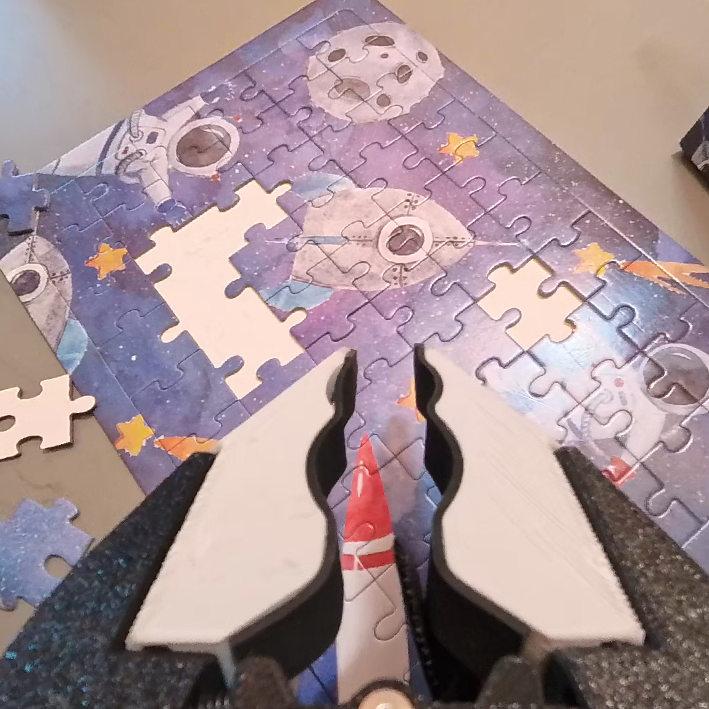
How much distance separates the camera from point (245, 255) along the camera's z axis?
214mm

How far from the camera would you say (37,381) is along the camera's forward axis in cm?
20.4

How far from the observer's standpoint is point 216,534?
0.077m

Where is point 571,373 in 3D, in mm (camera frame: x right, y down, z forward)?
(80, 8, 176)

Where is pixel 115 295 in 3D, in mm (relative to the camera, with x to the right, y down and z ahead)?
(-96, -22, 215)

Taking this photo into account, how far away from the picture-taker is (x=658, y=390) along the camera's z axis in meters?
0.169

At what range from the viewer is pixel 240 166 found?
0.769 feet

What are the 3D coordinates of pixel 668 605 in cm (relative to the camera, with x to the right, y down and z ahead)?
(4.2, 3.4, 6.1)

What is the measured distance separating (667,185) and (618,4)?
10.6cm

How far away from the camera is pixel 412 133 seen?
0.754ft

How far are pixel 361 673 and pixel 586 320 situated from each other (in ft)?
0.478

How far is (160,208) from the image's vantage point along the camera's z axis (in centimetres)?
23.0

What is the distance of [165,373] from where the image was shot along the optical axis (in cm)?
19.7

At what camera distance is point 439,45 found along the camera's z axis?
0.816 ft

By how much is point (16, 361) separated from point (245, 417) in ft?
0.320
